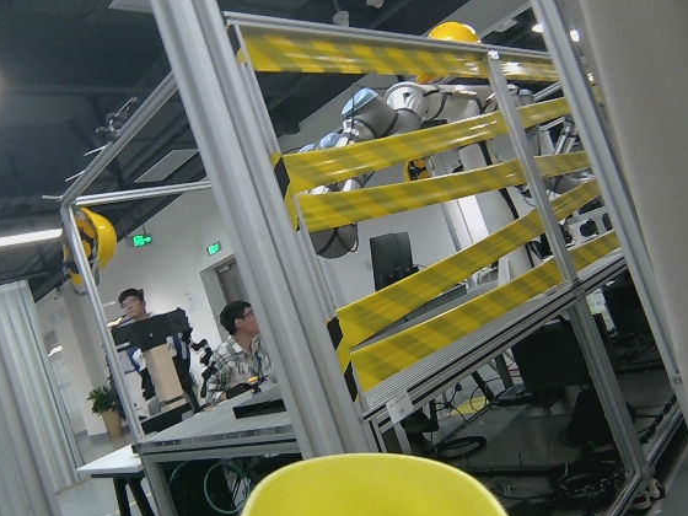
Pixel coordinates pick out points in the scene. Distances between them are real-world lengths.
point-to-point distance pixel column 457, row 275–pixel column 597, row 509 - 3.2 feet
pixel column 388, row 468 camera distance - 0.6 feet
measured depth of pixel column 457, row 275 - 5.5 feet
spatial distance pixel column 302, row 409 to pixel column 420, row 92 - 5.9 feet
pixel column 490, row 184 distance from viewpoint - 6.4 feet
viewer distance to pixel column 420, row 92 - 6.5 feet
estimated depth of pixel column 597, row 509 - 6.3 feet
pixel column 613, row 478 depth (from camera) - 6.7 feet
